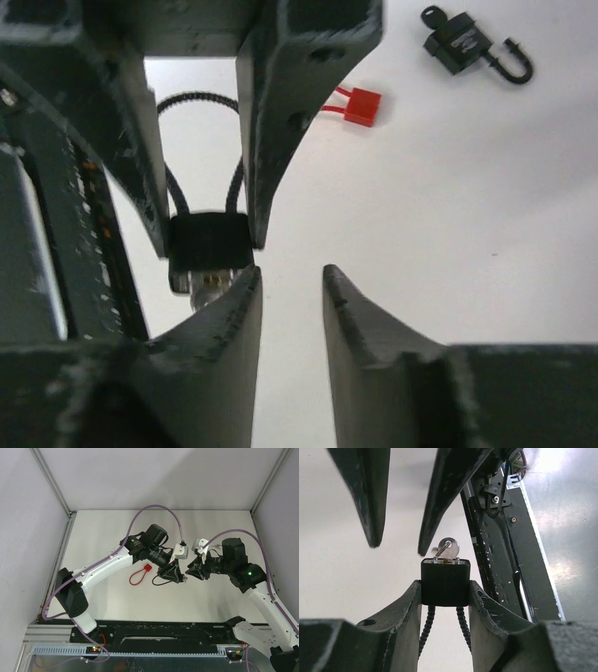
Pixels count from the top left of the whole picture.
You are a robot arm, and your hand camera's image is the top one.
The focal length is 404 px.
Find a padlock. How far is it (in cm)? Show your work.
Location: (458, 43)
Endpoints: (424, 22), (525, 82)
Span in the image = sqrt((525 - 424)**2 + (82 - 22)**2) = 117 px
Real span ~ 12.8 cm
Distance from the camera = focal length * real span / span in the image = 404 * 12.8 / 117 = 44.2 cm
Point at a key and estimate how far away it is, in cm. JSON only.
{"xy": [206, 285], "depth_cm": 15.4}
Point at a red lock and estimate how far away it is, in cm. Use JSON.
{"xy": [360, 105], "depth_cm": 41.4}
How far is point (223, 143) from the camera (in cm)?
42.5
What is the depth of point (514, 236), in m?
0.391
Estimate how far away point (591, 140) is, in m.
0.415
